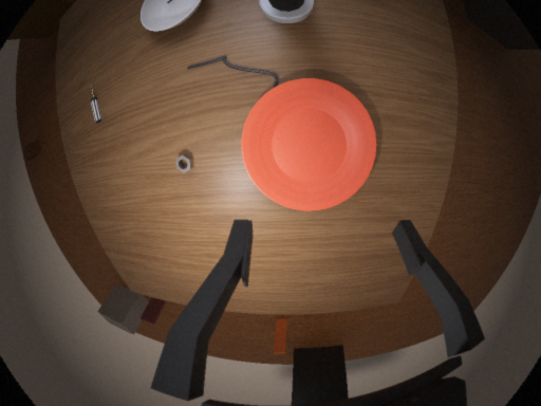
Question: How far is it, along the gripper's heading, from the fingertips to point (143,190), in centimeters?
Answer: 23.2 cm

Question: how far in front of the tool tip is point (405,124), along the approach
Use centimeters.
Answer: 24.0 cm

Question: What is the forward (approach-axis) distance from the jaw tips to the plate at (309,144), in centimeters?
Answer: 23.2 cm

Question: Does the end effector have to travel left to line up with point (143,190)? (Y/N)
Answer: Y

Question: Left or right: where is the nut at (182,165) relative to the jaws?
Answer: Left

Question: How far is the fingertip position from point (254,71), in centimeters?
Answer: 28.5 cm

